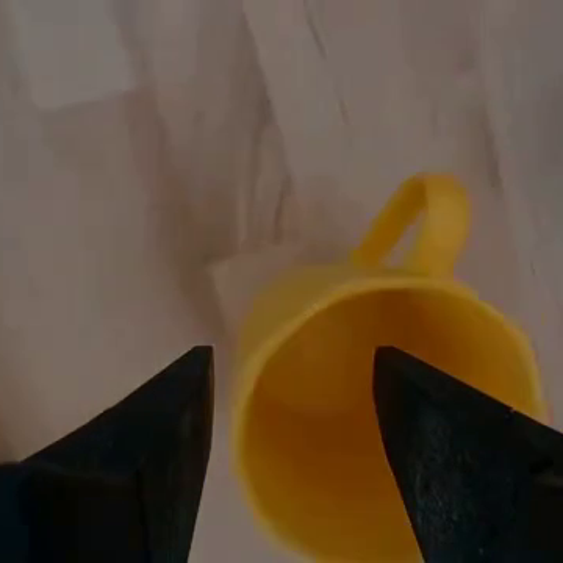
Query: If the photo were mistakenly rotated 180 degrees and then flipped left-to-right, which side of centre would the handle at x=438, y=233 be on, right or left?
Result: right
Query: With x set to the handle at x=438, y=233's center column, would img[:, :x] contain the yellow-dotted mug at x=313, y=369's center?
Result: yes
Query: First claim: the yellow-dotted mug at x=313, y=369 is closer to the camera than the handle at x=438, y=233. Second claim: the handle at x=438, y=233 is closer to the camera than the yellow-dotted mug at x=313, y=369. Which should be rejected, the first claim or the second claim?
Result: the first claim
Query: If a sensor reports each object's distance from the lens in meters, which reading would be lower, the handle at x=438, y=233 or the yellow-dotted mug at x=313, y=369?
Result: the handle
